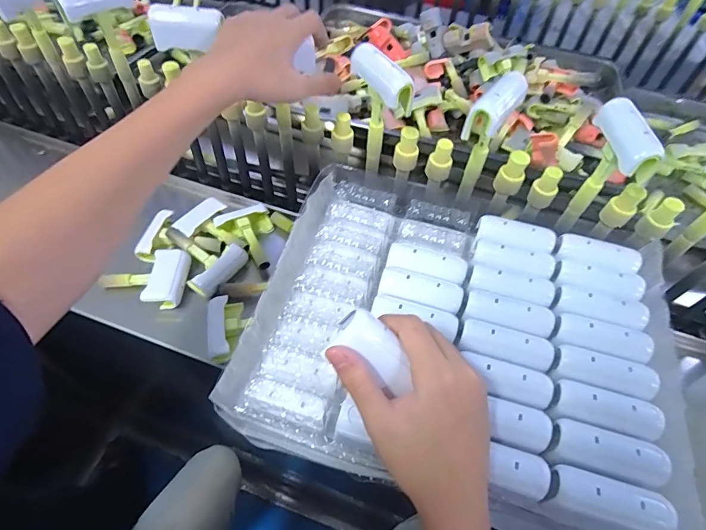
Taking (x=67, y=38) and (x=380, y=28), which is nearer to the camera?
(x=67, y=38)

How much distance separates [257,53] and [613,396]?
400 millimetres

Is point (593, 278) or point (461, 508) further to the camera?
point (593, 278)

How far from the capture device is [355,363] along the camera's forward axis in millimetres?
256

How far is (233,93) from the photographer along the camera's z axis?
1.120 ft

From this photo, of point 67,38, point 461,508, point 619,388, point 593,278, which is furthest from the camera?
point 67,38

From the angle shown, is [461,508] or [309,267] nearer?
[461,508]

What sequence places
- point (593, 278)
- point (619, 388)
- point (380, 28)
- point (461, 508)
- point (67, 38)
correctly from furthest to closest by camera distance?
point (380, 28)
point (67, 38)
point (593, 278)
point (619, 388)
point (461, 508)

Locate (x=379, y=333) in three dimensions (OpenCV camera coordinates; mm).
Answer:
(18, 46, 270)

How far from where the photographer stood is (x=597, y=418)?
30.7cm

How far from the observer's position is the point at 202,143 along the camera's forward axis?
691 mm

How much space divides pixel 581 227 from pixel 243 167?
0.47 m

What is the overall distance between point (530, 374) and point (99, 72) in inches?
23.38

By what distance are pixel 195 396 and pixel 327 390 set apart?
2.859 feet

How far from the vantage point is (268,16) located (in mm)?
376

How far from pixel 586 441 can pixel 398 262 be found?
0.20 meters

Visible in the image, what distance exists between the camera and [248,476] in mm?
1121

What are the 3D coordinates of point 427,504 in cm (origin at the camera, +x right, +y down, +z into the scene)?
(4.7, 14.9, 25.2)

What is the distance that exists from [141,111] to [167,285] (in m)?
0.24

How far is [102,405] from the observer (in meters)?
1.04

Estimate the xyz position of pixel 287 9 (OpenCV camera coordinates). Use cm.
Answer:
(-6.2, -24.3, 38.5)

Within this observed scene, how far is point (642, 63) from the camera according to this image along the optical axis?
0.82 m

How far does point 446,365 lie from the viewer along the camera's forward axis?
25.7 centimetres
